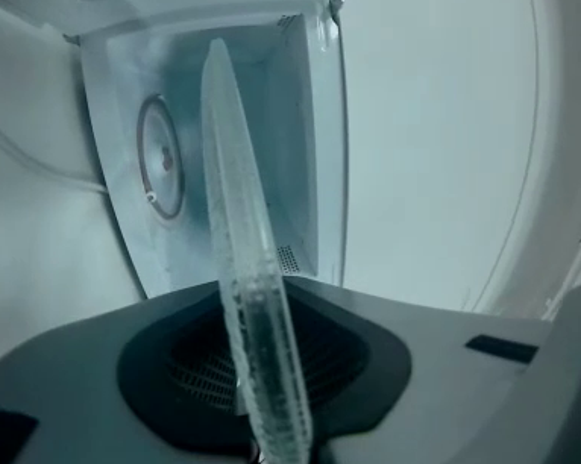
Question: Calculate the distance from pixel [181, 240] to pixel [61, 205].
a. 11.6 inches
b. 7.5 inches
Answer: b

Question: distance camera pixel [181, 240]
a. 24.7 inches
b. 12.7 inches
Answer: b

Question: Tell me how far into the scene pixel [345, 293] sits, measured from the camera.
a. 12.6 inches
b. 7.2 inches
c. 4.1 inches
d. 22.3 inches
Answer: c

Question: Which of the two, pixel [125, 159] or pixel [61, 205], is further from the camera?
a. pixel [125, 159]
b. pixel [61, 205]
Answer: a

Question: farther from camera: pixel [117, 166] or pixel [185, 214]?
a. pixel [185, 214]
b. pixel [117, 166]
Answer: a

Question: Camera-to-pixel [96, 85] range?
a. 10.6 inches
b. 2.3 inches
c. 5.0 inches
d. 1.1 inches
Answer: c

